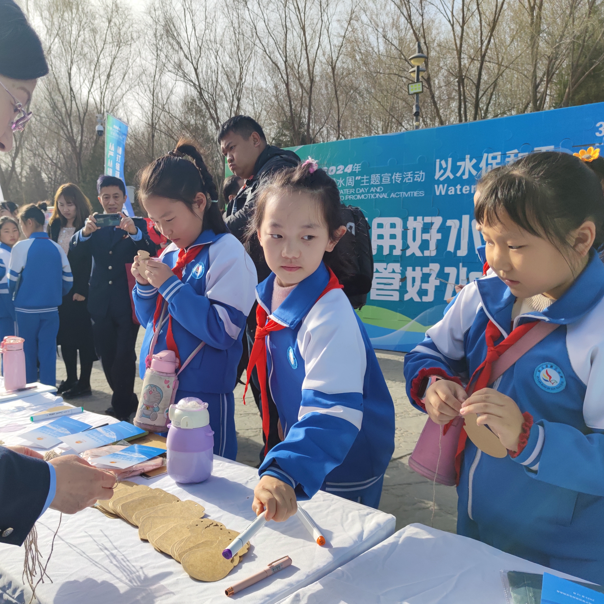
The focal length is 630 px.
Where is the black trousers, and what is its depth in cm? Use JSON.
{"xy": [118, 359], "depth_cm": 391.7}
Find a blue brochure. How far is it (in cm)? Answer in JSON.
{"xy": [101, 436], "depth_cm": 188.1}
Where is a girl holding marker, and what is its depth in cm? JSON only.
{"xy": [313, 353], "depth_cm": 155.9}
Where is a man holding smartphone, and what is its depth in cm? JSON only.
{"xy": [114, 289], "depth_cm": 396.1}
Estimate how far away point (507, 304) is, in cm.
154.5
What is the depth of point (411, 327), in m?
5.380
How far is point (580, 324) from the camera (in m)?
1.396
